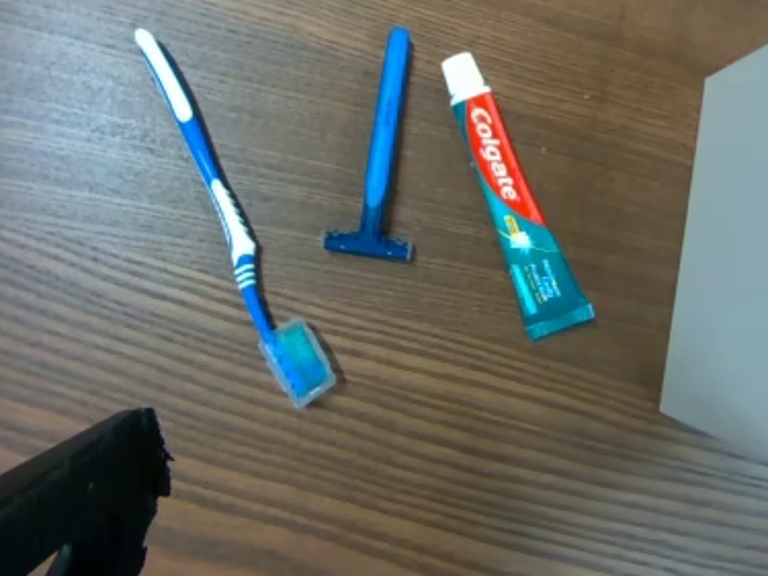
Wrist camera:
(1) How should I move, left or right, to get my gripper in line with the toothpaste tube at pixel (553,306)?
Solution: right
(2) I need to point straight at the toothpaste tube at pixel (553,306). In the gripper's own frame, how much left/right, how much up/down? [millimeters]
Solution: right: 35 millimetres, then down: 115 millimetres
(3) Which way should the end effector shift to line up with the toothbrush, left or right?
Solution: left
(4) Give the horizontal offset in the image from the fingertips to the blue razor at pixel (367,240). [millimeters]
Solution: left: 55 millimetres
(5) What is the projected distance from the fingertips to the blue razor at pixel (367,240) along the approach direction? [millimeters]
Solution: about 206 millimetres
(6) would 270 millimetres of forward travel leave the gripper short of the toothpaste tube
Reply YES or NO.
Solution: NO
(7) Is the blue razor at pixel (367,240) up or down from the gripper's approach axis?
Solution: down
